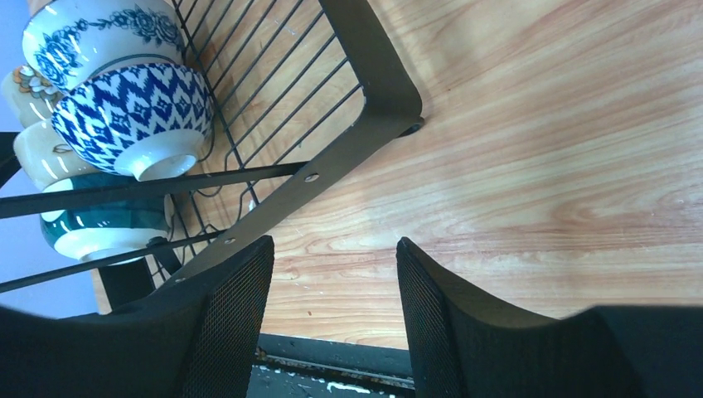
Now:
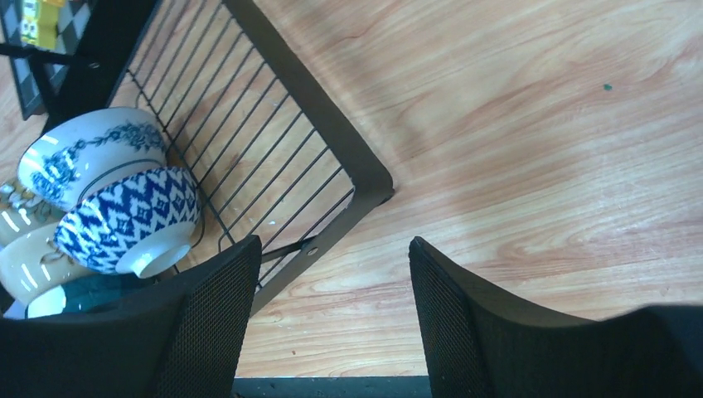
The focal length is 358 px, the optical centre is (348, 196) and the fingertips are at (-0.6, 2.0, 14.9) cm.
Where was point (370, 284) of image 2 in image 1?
[391, 245]
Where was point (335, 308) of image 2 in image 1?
[353, 269]
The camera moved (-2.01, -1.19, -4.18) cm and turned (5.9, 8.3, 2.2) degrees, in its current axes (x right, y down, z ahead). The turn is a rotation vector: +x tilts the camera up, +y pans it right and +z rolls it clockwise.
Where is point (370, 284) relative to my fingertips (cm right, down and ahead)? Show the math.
Match in image 1: (391, 245)
Lens distortion: small
Without the rotation = (391, 245) rotated by (-5.9, -8.3, -2.2) degrees = (342, 282)
Disparity in x = 342 - 370 = -28 px
Pixels from centre = 342 - 348 = -6 px
Depth = (focal length * move right - pixels from centre * move ahead) / disparity = (358 * (-2.01) - (-6) * (-4.18)) / (-28) = (-719.58 - 25.08) / (-28) = -744.66 / (-28) = 26.6 cm
Right of the camera = (x - centre x) * depth / focal length = (370 - 348) * 26.6 / 358 = 1.6 cm
Down from the camera = (y - centre y) * depth / focal length = (284 - 196) * 26.6 / 358 = 6.5 cm
Offset = (right, down, depth) - fingertips = (1.6, 6.5, 26.6) - (-0.6, 2.0, 14.9) = (2.2, 4.5, 11.7) cm
Is that point where the fingertips would close? no
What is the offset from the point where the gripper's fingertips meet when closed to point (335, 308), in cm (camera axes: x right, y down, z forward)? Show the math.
Match in image 1: (353, 269)
Lens distortion: small
Without the rotation = (353, 269) rotated by (-5.9, -8.3, -2.2) degrees = (304, 310)
Disparity in x = 304 - 335 = -31 px
Pixels from centre = 304 - 348 = -44 px
Depth = (focal length * move right - pixels from centre * move ahead) / disparity = (358 * (-2.01) - (-44) * (-4.18)) / (-31) = (-719.58 - 183.92) / (-31) = -903.5 / (-31) = 29.1 cm
Right of the camera = (x - centre x) * depth / focal length = (335 - 348) * 29.1 / 358 = -1.1 cm
Down from the camera = (y - centre y) * depth / focal length = (308 - 196) * 29.1 / 358 = 9.1 cm
Offset = (right, down, depth) - fingertips = (-1.1, 9.1, 29.1) - (-0.6, 2.0, 14.9) = (-0.5, 7.1, 14.2) cm
Is that point where the fingertips would close? no
